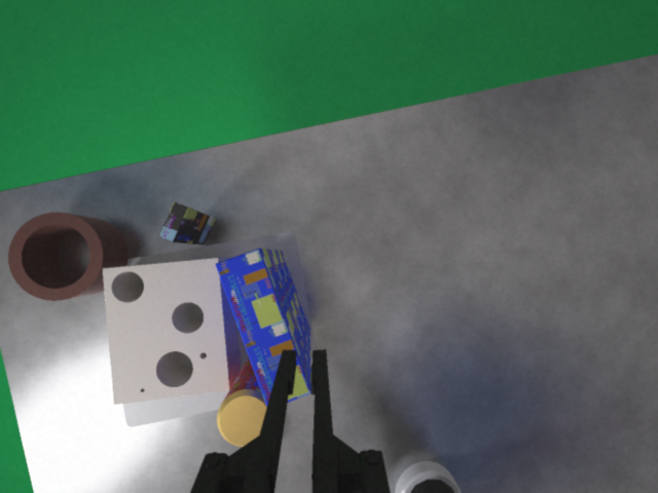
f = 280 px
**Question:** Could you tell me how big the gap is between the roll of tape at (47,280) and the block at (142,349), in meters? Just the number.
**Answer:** 0.008

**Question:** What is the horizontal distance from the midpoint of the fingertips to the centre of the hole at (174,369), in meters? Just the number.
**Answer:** 0.173

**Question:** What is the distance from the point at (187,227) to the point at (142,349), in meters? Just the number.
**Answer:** 0.152

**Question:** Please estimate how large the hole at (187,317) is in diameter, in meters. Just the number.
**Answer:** 0.036

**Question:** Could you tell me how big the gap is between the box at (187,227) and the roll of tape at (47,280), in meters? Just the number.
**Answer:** 0.086

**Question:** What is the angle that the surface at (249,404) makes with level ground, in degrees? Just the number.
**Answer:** 0

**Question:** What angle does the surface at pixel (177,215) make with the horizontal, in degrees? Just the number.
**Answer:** 1

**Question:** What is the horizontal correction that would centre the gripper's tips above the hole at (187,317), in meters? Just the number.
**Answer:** 0.141

